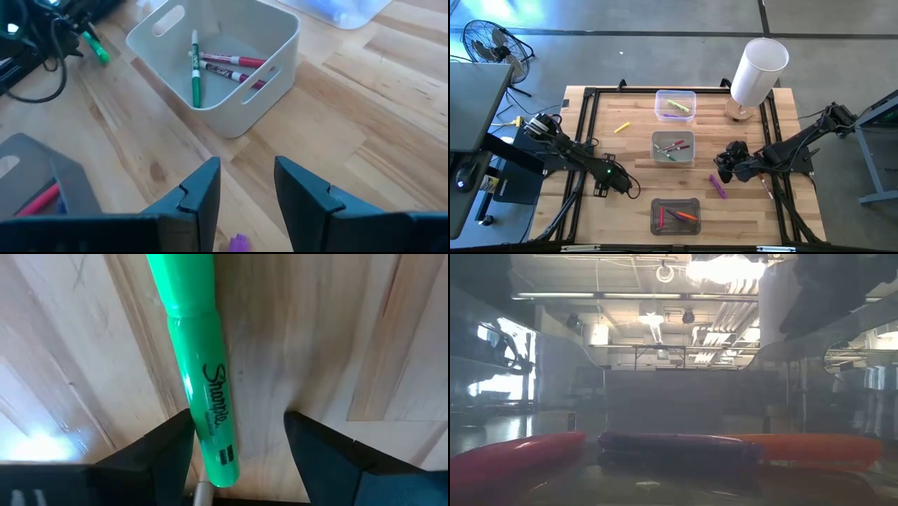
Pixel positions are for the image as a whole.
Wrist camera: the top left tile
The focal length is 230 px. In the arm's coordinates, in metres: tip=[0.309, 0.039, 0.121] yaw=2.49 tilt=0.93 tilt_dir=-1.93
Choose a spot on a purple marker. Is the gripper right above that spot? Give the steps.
Purple marker: at (239, 242)
Going straight down, the gripper lands at: (289, 209)
Gap right in the image ≈ -0.047 m
Gap up in the image ≈ -0.029 m
Image right, in the arm's axes = (cos(yaw), sin(yaw)) = (cos(2.49), sin(2.49)) = (-0.795, 0.606)
Image up, in the arm's axes = (-sin(yaw), cos(yaw)) = (-0.606, -0.795)
Move = gap right × image right + gap up × image up = -0.047 × (-0.795, 0.606) + (-0.029) × (-0.606, -0.795) = (0.055, -0.005) m
Target = tip + move = (0.309, 0.039) + (0.055, -0.005) = (0.364, 0.034) m
Length of the move = √(0.055² + (-0.005)²) = 0.055 m
Lined up (within 0.02 m)? 0.055 ≥ 0.02, so no
